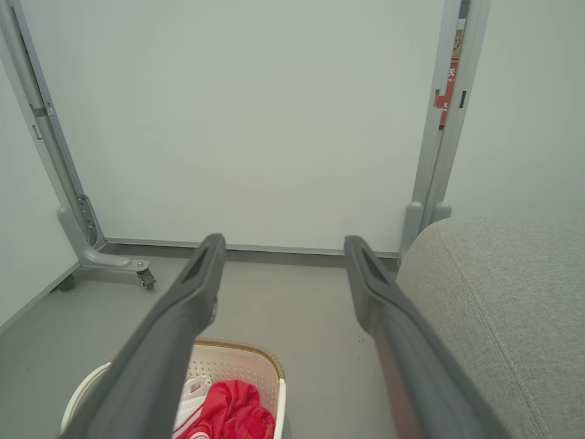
Does the surface at (286, 129) appear closer to the camera than the basket @ (241, 357) in this picture? Write 1 for yes and 0 for no.
0
depth check: the clothing @ (232, 411) vs the seat @ (542, 305), which is farther
the clothing
The surface at (59, 378) is how far from the camera? Roughly is fine.
599mm
What's the depth of the surface at (336, 135) in this frame? Roughly is fine.
719mm
How much distance separates the camera from the surface at (344, 103)? Roughly is fine.
685mm
I need to know if the surface at (309, 190) is closer than 370mm to the camera. Write 1 for yes and 0 for no.
0
What's the distance between the clothing @ (232, 411) and the surface at (336, 135)? Roughly is fine.
602mm
